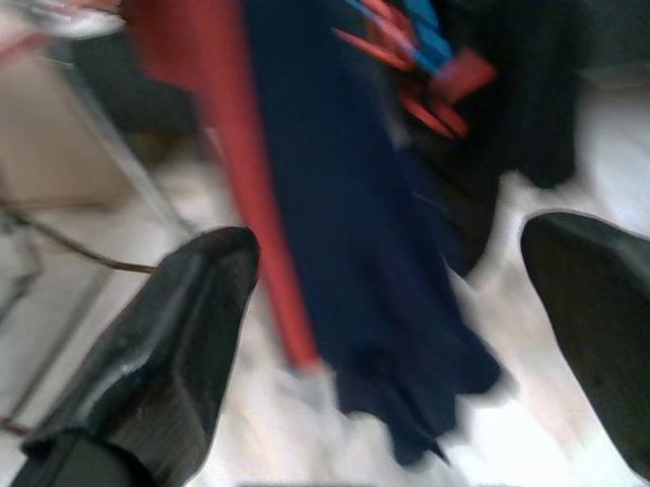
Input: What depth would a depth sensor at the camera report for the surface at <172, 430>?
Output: Looks like 6.4 cm.
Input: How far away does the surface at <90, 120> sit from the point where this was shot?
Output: Around 66.0 cm.
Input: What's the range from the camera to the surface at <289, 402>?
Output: About 84.9 cm from the camera.
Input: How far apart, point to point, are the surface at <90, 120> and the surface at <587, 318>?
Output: That's roughly 75.2 cm.
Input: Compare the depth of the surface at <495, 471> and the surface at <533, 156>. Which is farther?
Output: The surface at <495, 471> is deeper.
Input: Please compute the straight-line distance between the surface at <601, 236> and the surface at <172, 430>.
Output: Looks like 8.0 cm.
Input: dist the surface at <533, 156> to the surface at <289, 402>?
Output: Best guess: 66.3 cm.
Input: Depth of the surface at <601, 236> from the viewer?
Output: The surface at <601, 236> sits about 7.4 cm away.
